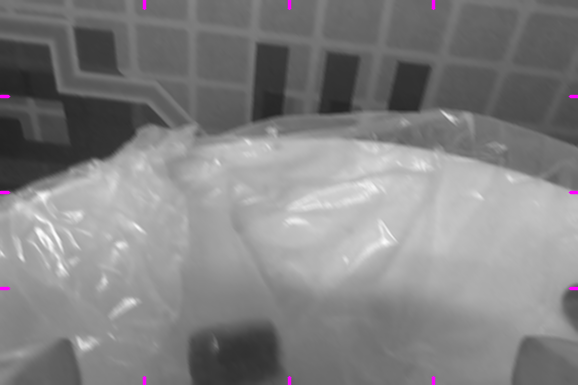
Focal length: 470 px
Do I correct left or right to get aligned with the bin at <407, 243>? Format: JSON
{"answer": "right"}
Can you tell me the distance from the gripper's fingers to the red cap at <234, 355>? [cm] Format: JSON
{"answer_cm": 12.1}
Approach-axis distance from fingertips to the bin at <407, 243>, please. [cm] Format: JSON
{"answer_cm": 9.7}
